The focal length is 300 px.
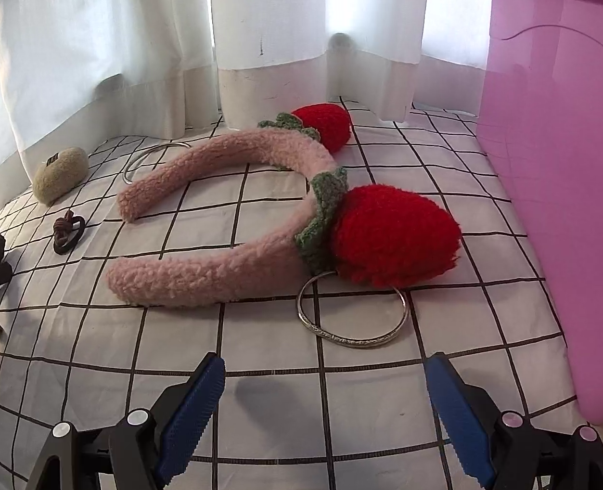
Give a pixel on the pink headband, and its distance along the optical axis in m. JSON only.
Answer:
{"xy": [228, 265], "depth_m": 0.126}

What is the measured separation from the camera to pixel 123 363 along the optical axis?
121 mm

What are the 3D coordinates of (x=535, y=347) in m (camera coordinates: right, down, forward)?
(0.120, 0.049, 0.111)

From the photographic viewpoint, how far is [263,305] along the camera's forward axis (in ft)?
0.461

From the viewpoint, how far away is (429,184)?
0.201 meters

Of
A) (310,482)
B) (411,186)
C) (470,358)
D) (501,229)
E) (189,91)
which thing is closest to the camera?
(310,482)

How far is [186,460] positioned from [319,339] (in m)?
0.078

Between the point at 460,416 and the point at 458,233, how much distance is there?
0.282ft

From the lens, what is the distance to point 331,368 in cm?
11.7

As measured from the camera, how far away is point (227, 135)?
21.4cm

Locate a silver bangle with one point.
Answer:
(352, 311)

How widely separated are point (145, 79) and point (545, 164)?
37.2cm

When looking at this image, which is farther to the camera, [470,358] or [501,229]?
[501,229]

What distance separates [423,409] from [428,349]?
0.093ft

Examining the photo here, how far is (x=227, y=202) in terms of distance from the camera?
0.649 ft

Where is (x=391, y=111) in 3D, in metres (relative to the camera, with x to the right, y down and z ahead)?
(0.085, -0.135, 0.264)

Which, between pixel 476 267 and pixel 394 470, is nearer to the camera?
pixel 394 470

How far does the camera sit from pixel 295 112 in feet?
0.739

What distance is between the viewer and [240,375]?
0.117 m
